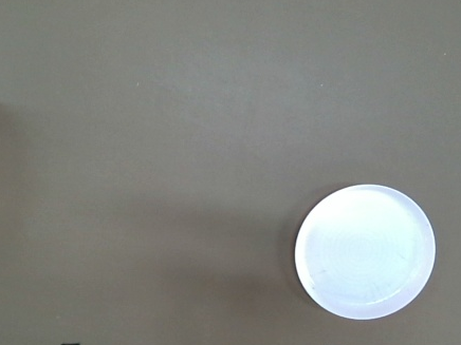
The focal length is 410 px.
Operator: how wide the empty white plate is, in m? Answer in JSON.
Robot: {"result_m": 0.189}
